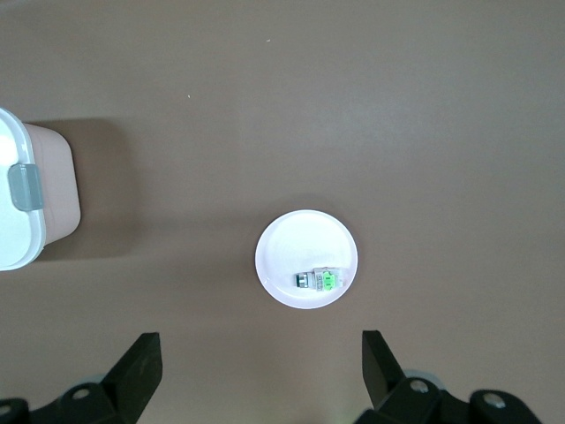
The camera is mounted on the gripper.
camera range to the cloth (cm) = not in this picture
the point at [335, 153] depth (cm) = 60.5
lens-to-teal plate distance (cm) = no teal plate in view
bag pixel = not in frame
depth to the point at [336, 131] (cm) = 59.9
